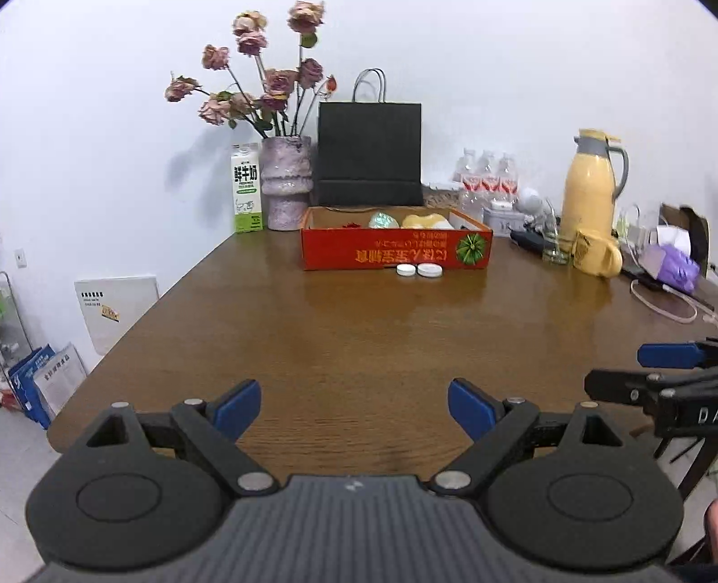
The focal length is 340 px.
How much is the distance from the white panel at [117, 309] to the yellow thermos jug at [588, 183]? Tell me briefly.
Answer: Estimated: 1.516 m.
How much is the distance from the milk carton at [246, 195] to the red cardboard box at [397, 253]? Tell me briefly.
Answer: Estimated: 0.473 m.
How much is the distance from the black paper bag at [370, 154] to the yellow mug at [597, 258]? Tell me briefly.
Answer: Estimated: 0.569 m.
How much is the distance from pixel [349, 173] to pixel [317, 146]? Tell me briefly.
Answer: Estimated: 0.134 m.
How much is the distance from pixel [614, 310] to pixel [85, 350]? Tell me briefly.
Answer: Estimated: 1.748 m.
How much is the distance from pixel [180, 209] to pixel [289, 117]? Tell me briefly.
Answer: Estimated: 0.440 m.
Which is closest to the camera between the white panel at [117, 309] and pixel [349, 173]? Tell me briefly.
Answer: Should be pixel [349, 173].
